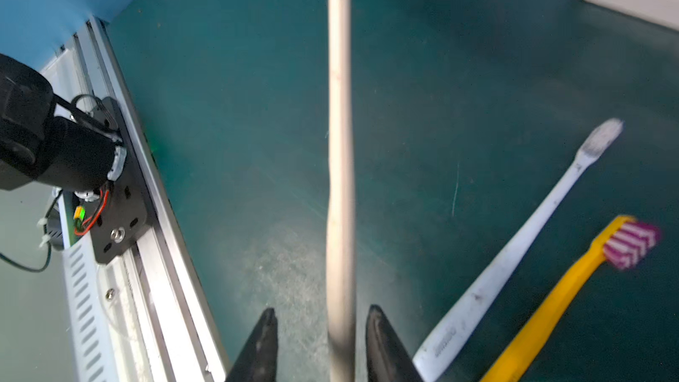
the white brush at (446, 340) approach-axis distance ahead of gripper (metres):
0.043
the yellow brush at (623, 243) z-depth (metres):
0.148
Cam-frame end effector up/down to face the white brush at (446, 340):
down
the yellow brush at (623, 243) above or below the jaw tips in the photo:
above
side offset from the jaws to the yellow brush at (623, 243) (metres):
0.160 to the right
